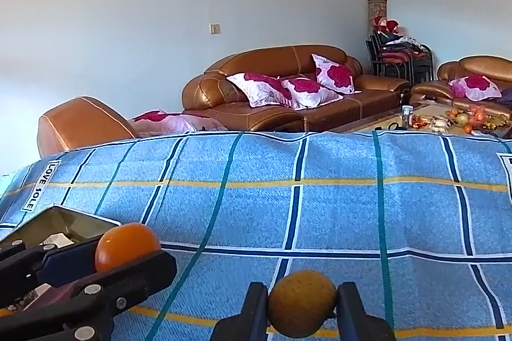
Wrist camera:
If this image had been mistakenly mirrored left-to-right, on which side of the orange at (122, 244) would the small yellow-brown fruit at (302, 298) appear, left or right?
left
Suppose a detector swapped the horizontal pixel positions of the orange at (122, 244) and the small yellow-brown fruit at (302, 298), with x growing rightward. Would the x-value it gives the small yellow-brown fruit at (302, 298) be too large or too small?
too small
